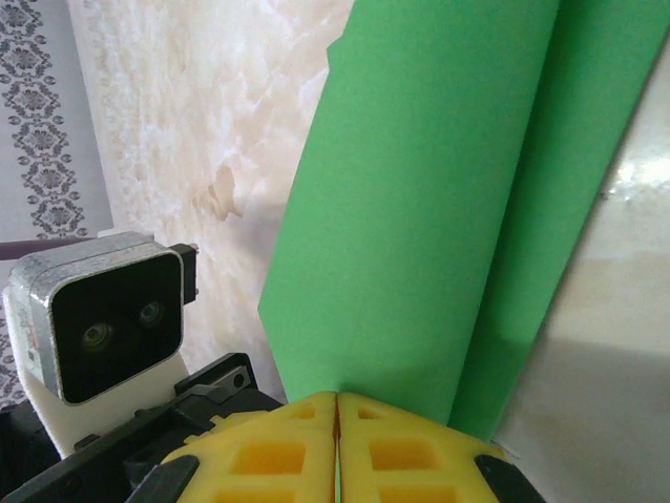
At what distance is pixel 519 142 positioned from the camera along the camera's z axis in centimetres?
7.2

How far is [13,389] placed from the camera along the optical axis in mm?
632

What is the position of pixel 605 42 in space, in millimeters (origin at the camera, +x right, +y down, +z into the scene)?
(40, -31, 61)

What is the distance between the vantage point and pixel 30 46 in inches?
24.54

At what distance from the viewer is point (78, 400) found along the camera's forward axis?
11.9 centimetres

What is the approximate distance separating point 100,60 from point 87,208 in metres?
0.304

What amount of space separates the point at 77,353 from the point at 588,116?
5.24 inches

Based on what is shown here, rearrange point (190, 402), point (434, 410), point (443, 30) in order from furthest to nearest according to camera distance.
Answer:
1. point (190, 402)
2. point (434, 410)
3. point (443, 30)

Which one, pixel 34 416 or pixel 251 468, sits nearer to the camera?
pixel 251 468

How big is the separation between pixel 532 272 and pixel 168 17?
0.789ft

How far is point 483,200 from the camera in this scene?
2.95 inches

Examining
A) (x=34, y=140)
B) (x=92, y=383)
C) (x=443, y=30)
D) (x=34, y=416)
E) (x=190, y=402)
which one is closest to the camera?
(x=443, y=30)

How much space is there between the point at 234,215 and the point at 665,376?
6.88 inches

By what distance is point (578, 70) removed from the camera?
0.213 feet

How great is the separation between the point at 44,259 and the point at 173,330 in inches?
1.82

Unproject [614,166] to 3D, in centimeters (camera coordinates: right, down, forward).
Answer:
(4.4, -1.3, 6.4)

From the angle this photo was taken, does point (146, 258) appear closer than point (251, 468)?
No

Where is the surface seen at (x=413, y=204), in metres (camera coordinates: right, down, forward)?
(0.015, -0.009, 0.077)

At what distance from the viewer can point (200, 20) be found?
0.192m

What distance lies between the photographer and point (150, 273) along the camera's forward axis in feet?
0.418

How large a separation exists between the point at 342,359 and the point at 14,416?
20.4 cm

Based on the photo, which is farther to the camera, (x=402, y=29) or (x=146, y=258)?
(x=146, y=258)

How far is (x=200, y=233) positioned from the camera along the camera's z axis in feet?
0.845
